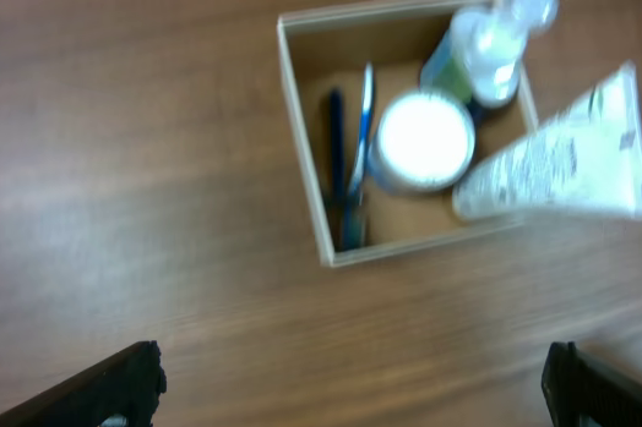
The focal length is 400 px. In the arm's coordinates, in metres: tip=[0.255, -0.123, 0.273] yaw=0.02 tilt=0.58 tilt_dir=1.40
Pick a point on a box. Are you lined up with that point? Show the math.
Box: pixel (333, 38)
Where the gripper would land: (316, 291)
Error right in the image ≈ 0.007 m
Error up in the image ≈ 0.211 m
Image right, in the arm's axes = (cos(yaw), sin(yaw)) = (cos(0.02), sin(0.02)) = (1.000, 0.020)
Image up, in the arm's axes = (-sin(yaw), cos(yaw)) = (-0.020, 1.000)
Move = error right · image right + error up · image up = 0.007 · (1.000, 0.020) + 0.211 · (-0.020, 1.000) = (0.003, 0.211) m
New position = tip + move = (0.255, -0.123) + (0.003, 0.211) = (0.258, 0.088) m
Length of the move = √(0.003² + 0.211²) = 0.211 m
Lined up (within 0.02 m)? 0.211 ≥ 0.02, so no
